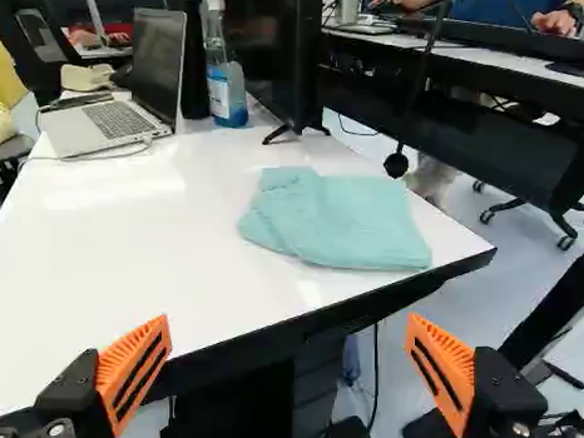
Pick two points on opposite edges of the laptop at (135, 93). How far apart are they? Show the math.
Actual span ≈ 30.9 cm
Edge pixels: (82, 155), (185, 36)
Span in pixels = √((185 - 82)² + (155 - 36)²) = 157 px
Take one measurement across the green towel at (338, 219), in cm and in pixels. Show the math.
Actual span ≈ 21.9 cm
Edge pixels: (250, 208), (417, 230)
Span in pixels = √((417 - 250)² + (230 - 208)²) = 168 px
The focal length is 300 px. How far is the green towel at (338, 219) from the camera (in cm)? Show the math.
Depth = focal length · actual span / span in pixels = 300 · 21.9 / 168 = 39.1 cm
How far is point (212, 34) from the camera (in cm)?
61.3
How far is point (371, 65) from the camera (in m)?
0.626
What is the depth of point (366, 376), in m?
1.029
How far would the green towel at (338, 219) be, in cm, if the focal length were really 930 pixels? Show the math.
Depth = focal length · actual span / span in pixels = 930 · 21.9 / 168 = 121.2 cm
